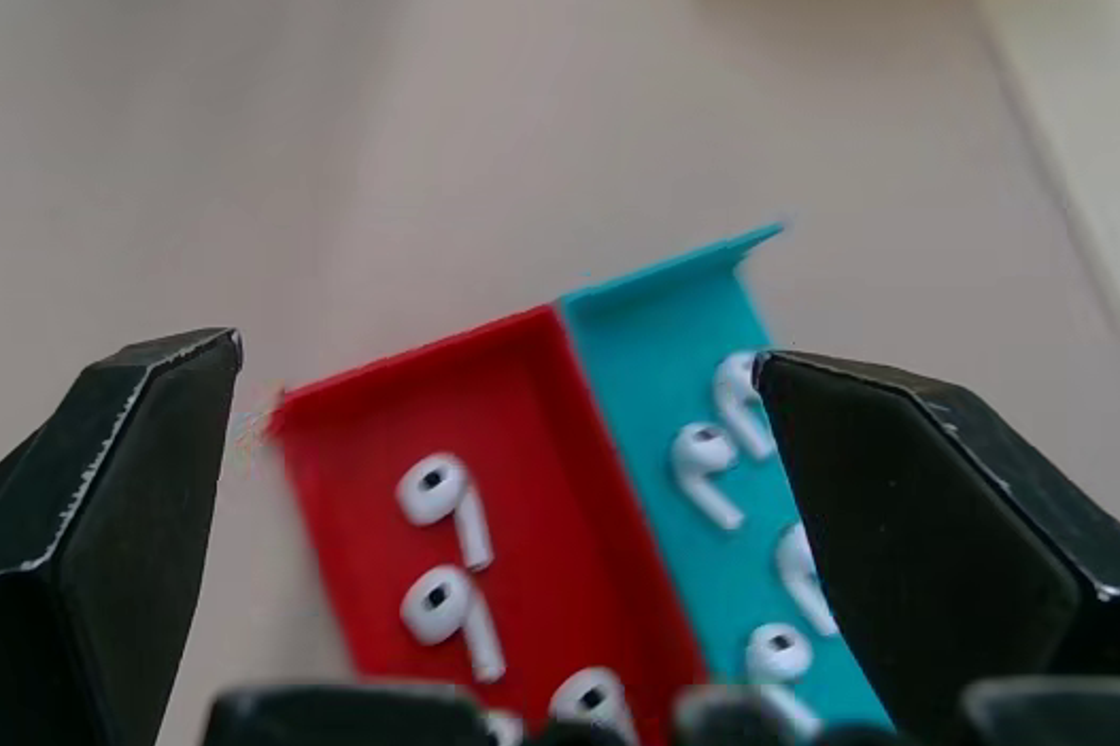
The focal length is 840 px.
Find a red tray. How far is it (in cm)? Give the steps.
Location: (574, 585)
Opposite edges: (341, 621), (639, 513)
Span in pixels = √((639 − 341)² + (621 − 513)²) = 317 px
Physical span ≈ 7.2 cm
Depth = focal length × physical span / span in pixels = 840 × 7.2 / 317 = 19.1 cm
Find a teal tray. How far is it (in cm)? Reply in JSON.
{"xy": [655, 330], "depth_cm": 22.3}
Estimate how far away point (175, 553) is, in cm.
7.7
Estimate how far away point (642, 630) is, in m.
0.197
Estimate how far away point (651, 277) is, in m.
0.209
